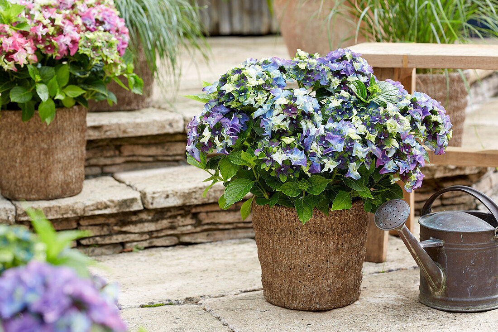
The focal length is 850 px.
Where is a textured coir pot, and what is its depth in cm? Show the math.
Pixel: (310, 257)
Edges: (257, 247), (362, 264)
Span in the image = √((362 − 257)² + (264 − 247)²) = 106 px
True span ≈ 25.0 cm
Distance from the camera = focal length × true span ÷ span in the image = 850 × 25.0 ÷ 106 = 200.5 cm
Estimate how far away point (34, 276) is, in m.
1.224
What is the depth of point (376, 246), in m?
2.369
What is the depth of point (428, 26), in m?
2.635
